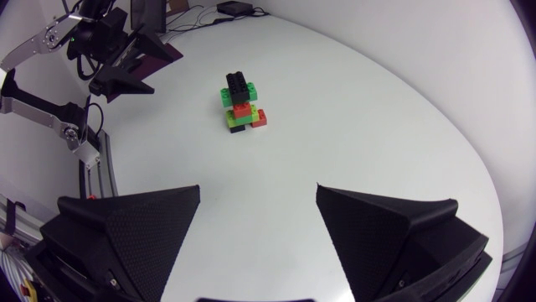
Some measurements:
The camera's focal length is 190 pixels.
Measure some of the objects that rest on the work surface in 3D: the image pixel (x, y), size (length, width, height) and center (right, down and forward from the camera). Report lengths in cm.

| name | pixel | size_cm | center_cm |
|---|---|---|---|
| colorful toy brick stack | [239, 94] | [7.9, 5.5, 11.7] | [-4.4, -8.2, 35.7] |

